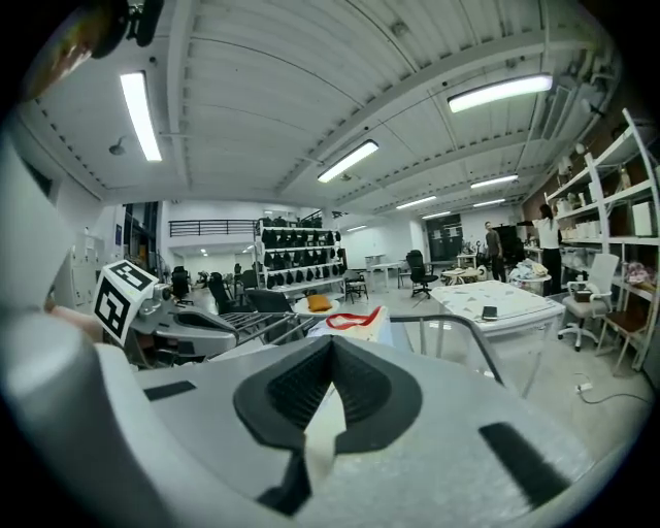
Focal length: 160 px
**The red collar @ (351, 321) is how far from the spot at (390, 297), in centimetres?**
roughly 368.2cm

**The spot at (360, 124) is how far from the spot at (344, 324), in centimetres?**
roughly 216.1cm

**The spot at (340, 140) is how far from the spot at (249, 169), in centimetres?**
roughly 176.1cm

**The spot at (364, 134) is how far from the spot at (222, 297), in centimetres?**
roughly 343.4cm

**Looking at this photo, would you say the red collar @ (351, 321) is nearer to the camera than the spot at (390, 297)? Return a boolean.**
true

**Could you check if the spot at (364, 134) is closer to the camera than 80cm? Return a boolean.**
false

